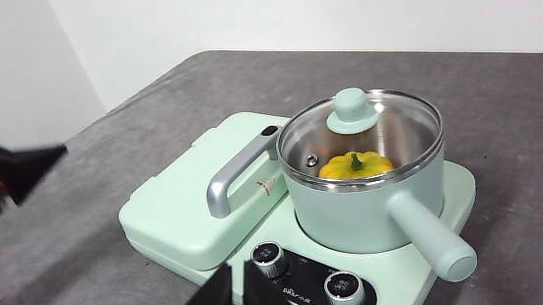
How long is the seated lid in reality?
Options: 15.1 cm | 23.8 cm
15.1 cm
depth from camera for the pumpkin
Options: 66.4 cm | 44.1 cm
44.1 cm
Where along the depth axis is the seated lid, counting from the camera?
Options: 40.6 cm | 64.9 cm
40.6 cm
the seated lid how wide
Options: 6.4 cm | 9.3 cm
9.3 cm
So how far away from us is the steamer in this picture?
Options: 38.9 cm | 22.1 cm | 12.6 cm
38.9 cm
